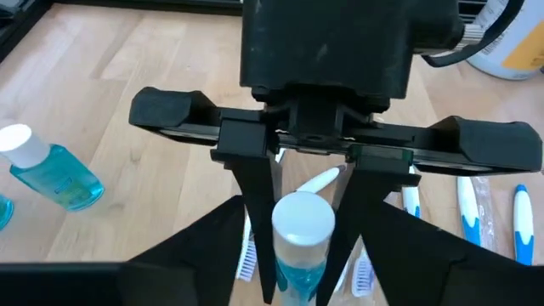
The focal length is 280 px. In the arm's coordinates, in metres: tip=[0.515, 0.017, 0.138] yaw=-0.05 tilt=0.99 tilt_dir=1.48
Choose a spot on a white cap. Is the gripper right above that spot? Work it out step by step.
White cap: pixel (23, 149)
Where the gripper would land: (299, 203)
Gap right in the picture ~ -0.167 m
Gap up in the picture ~ 0.056 m
Picture right, in the arm's axes = (cos(yaw), sin(yaw)) = (cos(-0.05), sin(-0.05)) = (0.999, -0.050)
Picture up, in the arm's axes = (-sin(yaw), cos(yaw)) = (0.050, 0.999)
Move = gap right * picture right + gap up * picture up = -0.167 * (0.999, -0.050) + 0.056 * (0.050, 0.999) = (-0.164, 0.064) m
Goal = tip + move = (0.515, 0.017) + (-0.164, 0.064) = (0.351, 0.081) m
Length of the move = sqrt((-0.164)**2 + 0.064**2) = 0.176 m
Lined up (within 0.02 m)? 0.176 >= 0.02, so no
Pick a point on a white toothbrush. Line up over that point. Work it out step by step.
White toothbrush: pixel (409, 202)
Where the gripper would land: (299, 203)
Gap right in the picture ~ 0.122 m
Gap up in the picture ~ 0.066 m
Picture right, in the arm's axes = (cos(yaw), sin(yaw)) = (cos(-0.05), sin(-0.05)) = (0.999, -0.050)
Picture up, in the arm's axes = (-sin(yaw), cos(yaw)) = (0.050, 0.999)
Move = gap right * picture right + gap up * picture up = 0.122 * (0.999, -0.050) + 0.066 * (0.050, 0.999) = (0.125, 0.060) m
Goal = tip + move = (0.515, 0.017) + (0.125, 0.060) = (0.640, 0.077) m
Length of the move = sqrt(0.125**2 + 0.060**2) = 0.139 m
Lined up before moving (within 0.02 m)? 0.139 >= 0.02, so no
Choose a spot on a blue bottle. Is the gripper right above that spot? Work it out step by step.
Blue bottle: pixel (46, 167)
Where the gripper would land: (299, 203)
Gap right in the picture ~ -0.164 m
Gap up in the picture ~ 0.056 m
Picture right, in the arm's axes = (cos(yaw), sin(yaw)) = (cos(-0.05), sin(-0.05)) = (0.999, -0.050)
Picture up, in the arm's axes = (-sin(yaw), cos(yaw)) = (0.050, 0.999)
Move = gap right * picture right + gap up * picture up = -0.164 * (0.999, -0.050) + 0.056 * (0.050, 0.999) = (-0.161, 0.064) m
Goal = tip + move = (0.515, 0.017) + (-0.161, 0.064) = (0.354, 0.081) m
Length of the move = sqrt((-0.161)**2 + 0.064**2) = 0.173 m
Lined up (within 0.02 m)? 0.173 >= 0.02, so no
